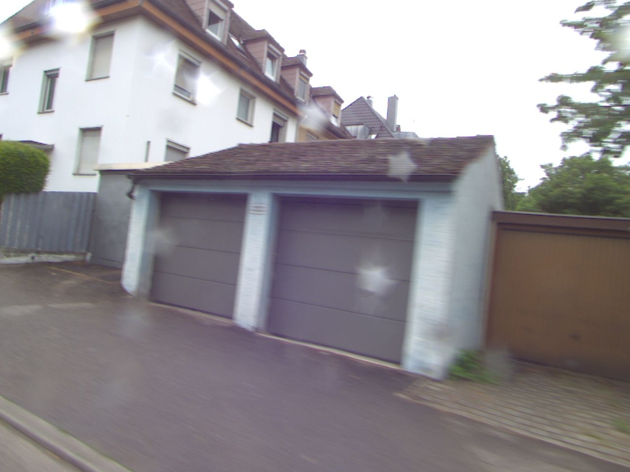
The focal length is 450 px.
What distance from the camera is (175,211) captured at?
8378 millimetres

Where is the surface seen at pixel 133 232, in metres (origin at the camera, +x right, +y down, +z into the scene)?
(-3.50, -0.07, 8.45)

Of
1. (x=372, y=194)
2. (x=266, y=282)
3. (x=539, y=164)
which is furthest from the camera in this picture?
(x=539, y=164)

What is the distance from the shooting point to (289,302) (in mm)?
6997

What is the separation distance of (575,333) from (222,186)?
6434mm

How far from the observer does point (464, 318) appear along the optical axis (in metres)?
6.85

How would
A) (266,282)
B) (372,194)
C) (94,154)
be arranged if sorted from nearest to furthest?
(372,194)
(266,282)
(94,154)

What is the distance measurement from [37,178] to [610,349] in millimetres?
11367

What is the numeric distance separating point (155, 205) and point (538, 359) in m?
7.45

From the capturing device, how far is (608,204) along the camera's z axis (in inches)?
638

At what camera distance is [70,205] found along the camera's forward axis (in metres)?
10.2

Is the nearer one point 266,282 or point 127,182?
point 266,282

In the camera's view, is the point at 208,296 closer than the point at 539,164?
Yes

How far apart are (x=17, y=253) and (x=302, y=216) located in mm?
6451

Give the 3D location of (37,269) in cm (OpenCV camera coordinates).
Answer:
(-582, 69, 913)

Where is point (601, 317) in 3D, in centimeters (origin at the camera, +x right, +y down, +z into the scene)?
(473, 129, 761)

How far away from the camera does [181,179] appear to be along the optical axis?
7.67 meters

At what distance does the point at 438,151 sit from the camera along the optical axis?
7473 millimetres

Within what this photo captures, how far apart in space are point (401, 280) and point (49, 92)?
14577mm

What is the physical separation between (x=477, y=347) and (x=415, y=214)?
3.28 m

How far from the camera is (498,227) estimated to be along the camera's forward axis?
8468 millimetres

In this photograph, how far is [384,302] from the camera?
627 cm

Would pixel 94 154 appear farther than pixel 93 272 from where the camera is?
Yes
